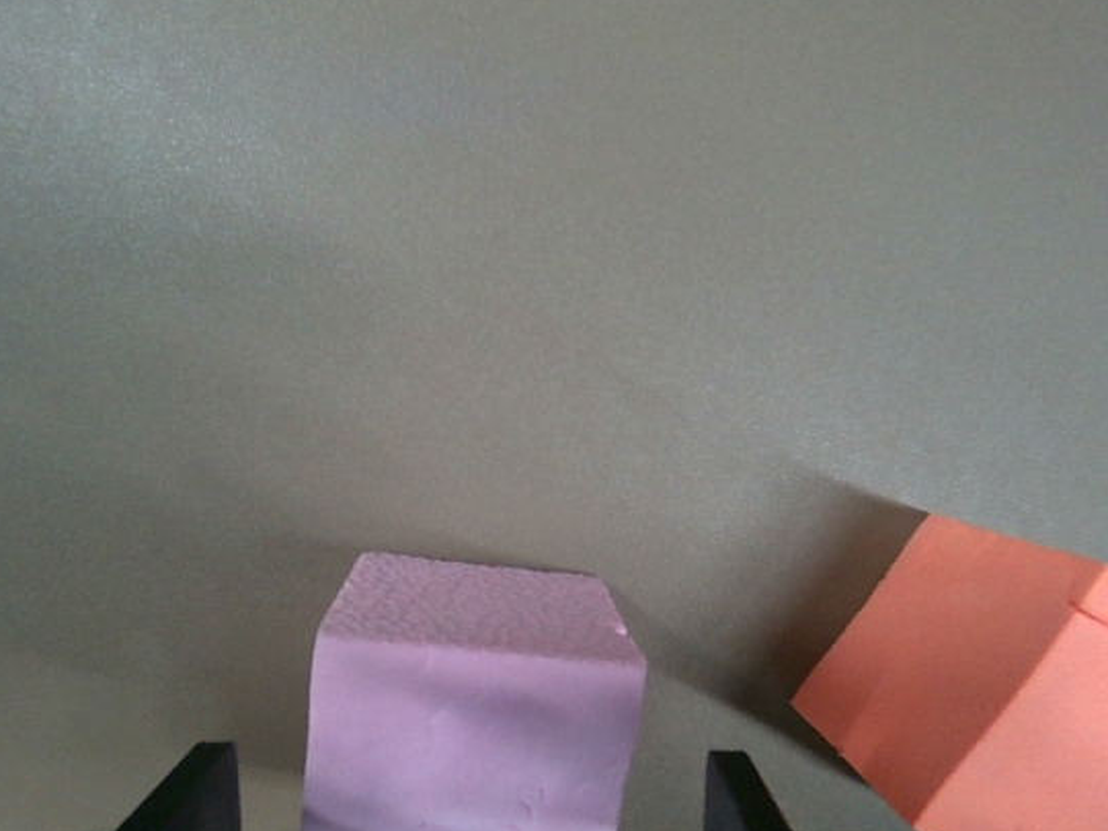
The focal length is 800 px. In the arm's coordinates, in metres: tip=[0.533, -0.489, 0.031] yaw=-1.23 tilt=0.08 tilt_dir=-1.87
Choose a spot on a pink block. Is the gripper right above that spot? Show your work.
Pink block: at (466, 776)
Going straight down, the gripper lands at: (473, 789)
Gap right in the picture ≈ -0.001 m
Gap up in the picture ≈ 0.014 m
Picture right, in the arm's axes = (cos(yaw), sin(yaw)) = (cos(-1.23), sin(-1.23)) = (0.334, -0.942)
Picture up, in the arm's axes = (-sin(yaw), cos(yaw)) = (0.942, 0.334)
Move = gap right × picture right + gap up × picture up = -0.001 × (0.334, -0.942) + 0.014 × (0.942, 0.334) = (0.013, 0.006) m
Goal = tip + move = (0.533, -0.489) + (0.013, 0.006) = (0.546, -0.483) m
Length of the move = √(0.013² + 0.006²) = 0.014 m
Lined up (within 0.02 m)? 0.014 < 0.02, so yes
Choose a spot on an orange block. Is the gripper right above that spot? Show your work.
Orange block: at (1010, 706)
Going straight down, the gripper lands at: (473, 789)
Gap right in the picture ≈ 0.101 m
Gap up in the picture ≈ 0.021 m
Picture right, in the arm's axes = (cos(yaw), sin(yaw)) = (cos(-1.23), sin(-1.23)) = (0.334, -0.942)
Picture up, in the arm's axes = (-sin(yaw), cos(yaw)) = (0.942, 0.334)
Move = gap right × picture right + gap up × picture up = 0.101 × (0.334, -0.942) + 0.021 × (0.942, 0.334) = (0.054, -0.088) m
Goal = tip + move = (0.533, -0.489) + (0.054, -0.088) = (0.587, -0.577) m
Length of the move = √(0.054² + (-0.088)²) = 0.103 m
Lined up (within 0.02 m)? 0.103 ≥ 0.02, so no
